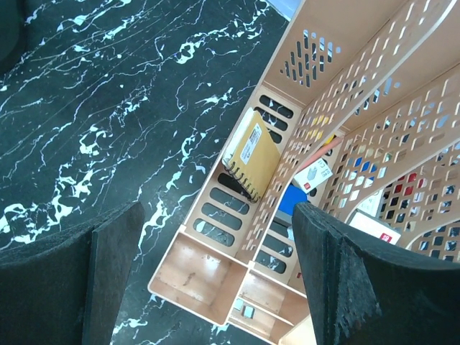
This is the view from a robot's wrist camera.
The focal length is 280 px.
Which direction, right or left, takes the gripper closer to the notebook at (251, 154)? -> Right
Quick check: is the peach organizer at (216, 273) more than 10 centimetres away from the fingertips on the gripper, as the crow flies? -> Yes
